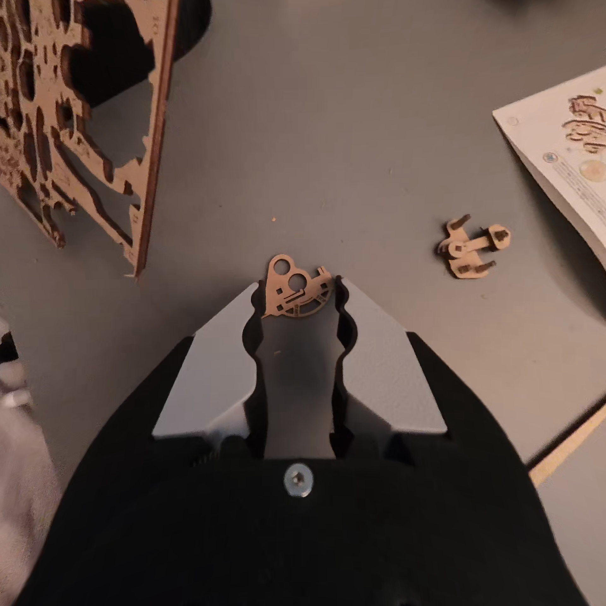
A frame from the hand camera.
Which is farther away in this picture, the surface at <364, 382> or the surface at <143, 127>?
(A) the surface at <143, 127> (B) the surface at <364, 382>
(A) the surface at <143, 127>
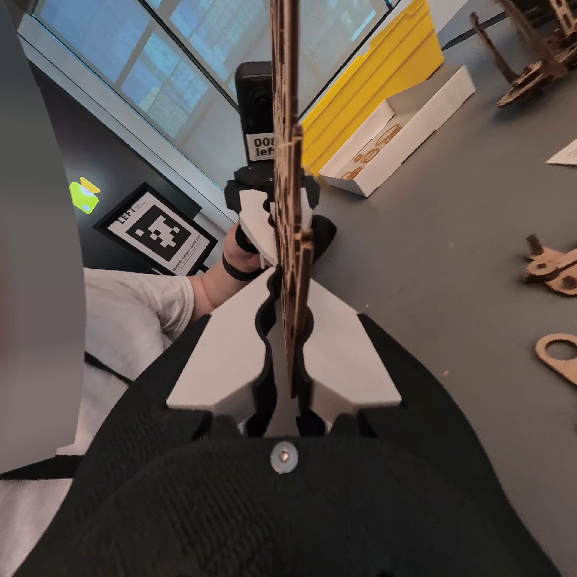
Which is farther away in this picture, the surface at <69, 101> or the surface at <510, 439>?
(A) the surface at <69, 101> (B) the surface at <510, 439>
(A) the surface at <69, 101>
